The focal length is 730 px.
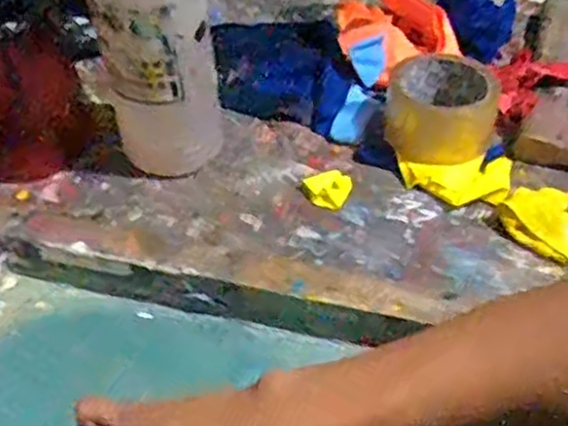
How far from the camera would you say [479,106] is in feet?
1.997

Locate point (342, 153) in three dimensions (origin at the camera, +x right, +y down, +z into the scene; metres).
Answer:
(0.052, -0.050, 0.621)

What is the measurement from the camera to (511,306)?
358 mm

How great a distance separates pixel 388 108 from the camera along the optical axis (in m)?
0.629

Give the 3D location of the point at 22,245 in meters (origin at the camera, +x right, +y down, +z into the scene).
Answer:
(-0.182, 0.024, 0.539)

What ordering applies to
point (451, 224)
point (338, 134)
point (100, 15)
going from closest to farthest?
point (100, 15)
point (451, 224)
point (338, 134)

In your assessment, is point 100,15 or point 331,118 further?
point 331,118

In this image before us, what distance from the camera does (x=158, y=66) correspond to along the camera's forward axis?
0.533m

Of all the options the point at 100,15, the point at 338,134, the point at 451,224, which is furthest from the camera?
the point at 338,134

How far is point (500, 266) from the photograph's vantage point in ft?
1.783

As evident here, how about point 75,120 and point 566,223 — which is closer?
point 566,223

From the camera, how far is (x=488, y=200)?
0.577 m

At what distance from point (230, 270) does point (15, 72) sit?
0.785 ft

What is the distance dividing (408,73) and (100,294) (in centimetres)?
31.0

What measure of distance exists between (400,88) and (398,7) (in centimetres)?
10.5

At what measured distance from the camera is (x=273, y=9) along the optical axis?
0.743m

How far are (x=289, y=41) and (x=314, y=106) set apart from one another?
0.071m

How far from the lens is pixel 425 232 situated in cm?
57.0

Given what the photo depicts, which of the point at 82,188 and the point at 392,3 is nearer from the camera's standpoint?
the point at 82,188

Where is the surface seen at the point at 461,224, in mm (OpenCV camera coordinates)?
(142, 9, 573)

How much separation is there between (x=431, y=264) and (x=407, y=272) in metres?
0.021

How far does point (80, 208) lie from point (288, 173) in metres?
0.168

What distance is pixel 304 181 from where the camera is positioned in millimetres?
598
